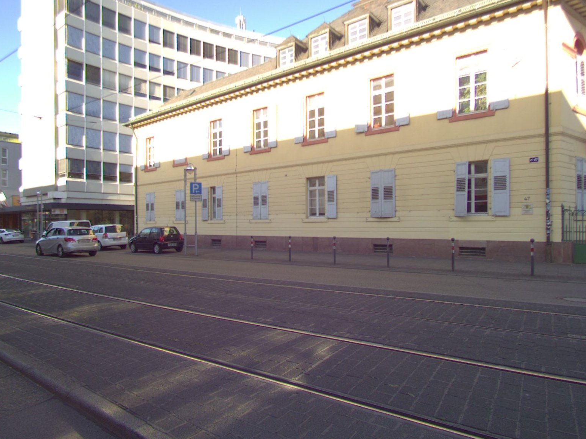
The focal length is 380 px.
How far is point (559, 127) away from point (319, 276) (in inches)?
376

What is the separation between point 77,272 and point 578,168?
56.9 ft

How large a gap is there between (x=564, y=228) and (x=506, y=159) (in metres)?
2.86

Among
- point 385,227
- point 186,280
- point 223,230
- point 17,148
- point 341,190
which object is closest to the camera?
point 186,280

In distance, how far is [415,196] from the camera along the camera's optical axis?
16.1 meters

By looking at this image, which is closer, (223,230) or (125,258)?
(125,258)

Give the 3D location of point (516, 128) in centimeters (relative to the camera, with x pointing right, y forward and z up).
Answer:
(788, 1409, 313)

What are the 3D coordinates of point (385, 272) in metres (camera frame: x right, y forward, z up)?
(2.90, 12.19, -1.61)

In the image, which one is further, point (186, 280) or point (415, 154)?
point (415, 154)

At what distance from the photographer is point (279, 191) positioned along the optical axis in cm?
2011

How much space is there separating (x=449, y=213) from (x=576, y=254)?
13.4 feet

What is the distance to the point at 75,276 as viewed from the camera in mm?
10332

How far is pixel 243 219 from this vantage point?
21632 millimetres

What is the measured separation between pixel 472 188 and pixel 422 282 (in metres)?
6.86

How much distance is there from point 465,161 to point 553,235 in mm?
3731

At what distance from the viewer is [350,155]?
17678 mm

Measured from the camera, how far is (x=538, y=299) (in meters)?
7.46

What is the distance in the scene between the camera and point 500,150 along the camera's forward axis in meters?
14.4

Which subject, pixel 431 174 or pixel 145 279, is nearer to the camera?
pixel 145 279

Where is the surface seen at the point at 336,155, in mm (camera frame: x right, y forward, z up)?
(2026, 18164, 2922)

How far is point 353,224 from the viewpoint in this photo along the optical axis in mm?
17698

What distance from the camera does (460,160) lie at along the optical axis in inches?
597

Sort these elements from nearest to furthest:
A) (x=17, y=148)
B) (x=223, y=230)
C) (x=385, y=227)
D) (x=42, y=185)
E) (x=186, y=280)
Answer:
(x=186, y=280) < (x=385, y=227) < (x=223, y=230) < (x=42, y=185) < (x=17, y=148)
